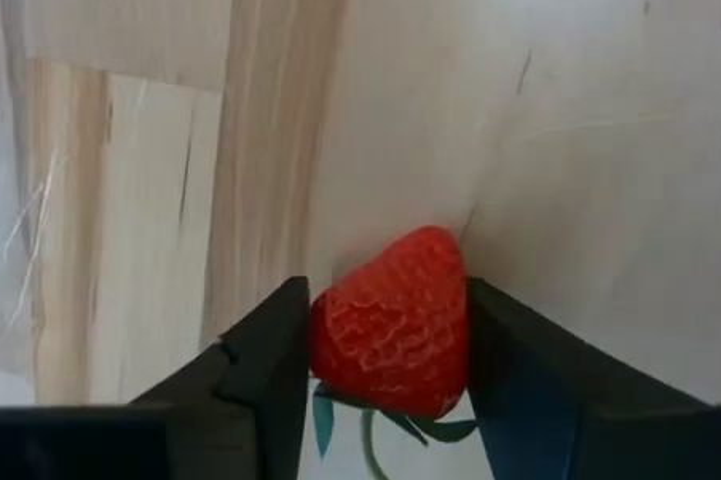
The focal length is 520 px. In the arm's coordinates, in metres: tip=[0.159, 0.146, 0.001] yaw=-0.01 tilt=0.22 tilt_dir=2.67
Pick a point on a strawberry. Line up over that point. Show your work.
Strawberry: at (390, 326)
Going straight down, the gripper lands at: (383, 300)
Error right in the picture ≈ 0.003 m
Error up in the picture ≈ 0.004 m
Picture right, in the arm's axes = (cos(yaw), sin(yaw)) = (cos(-0.01), sin(-0.01)) = (1.000, -0.010)
Picture up, in the arm's axes = (-sin(yaw), cos(yaw)) = (0.010, 1.000)
Move = error right * picture right + error up * picture up = 0.003 * (1.000, -0.010) + 0.004 * (0.010, 1.000) = (0.003, 0.004) m
Target = tip + move = (0.159, 0.146) + (0.003, 0.004) = (0.162, 0.150) m
Length of the move = sqrt(0.003^2 + 0.004^2) = 0.005 m
Lined up to begin with (within 0.02 m)? 0.005 < 0.02, so yes
